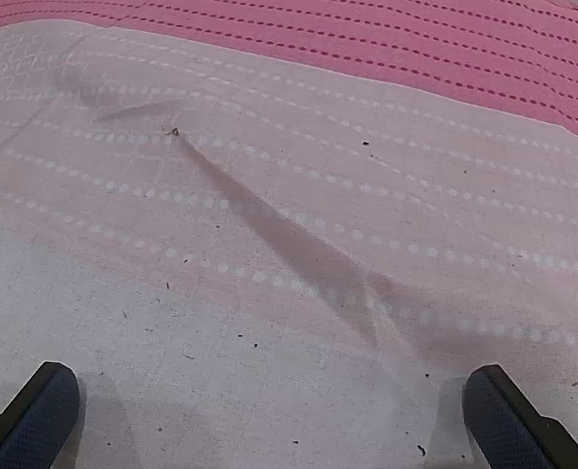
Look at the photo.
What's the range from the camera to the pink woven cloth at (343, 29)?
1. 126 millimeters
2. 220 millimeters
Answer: 2.
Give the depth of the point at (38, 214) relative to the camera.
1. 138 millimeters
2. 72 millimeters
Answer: 1.
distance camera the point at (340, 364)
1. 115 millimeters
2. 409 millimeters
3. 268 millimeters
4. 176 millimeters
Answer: 1.
